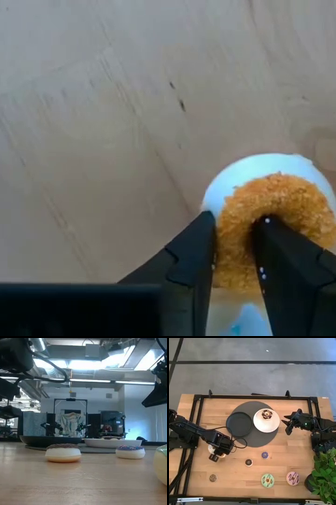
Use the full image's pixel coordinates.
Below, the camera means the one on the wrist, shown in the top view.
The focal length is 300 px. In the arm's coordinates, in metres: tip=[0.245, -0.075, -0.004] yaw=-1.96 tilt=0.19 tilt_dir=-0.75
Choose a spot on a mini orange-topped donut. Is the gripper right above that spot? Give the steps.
Mini orange-topped donut: pixel (281, 210)
Spot straight below the gripper: (236, 224)
Offset right in the image ≈ 0.011 m
Offset up in the image ≈ 0.011 m
Image right, in the arm's axes = (cos(yaw), sin(yaw)) = (cos(-1.96), sin(-1.96)) = (-0.379, -0.925)
Image up, in the arm's axes = (-sin(yaw), cos(yaw)) = (0.925, -0.379)
Move = offset right × image right + offset up × image up = 0.011 × (-0.379, -0.925) + 0.011 × (0.925, -0.379) = (0.006, -0.014) m
Target = tip + move = (0.245, -0.075) + (0.006, -0.014) = (0.251, -0.089) m
Length of the move = √(0.006² + (-0.014)²) = 0.015 m
Lined up (within 0.02 m)? 0.015 < 0.02, so yes
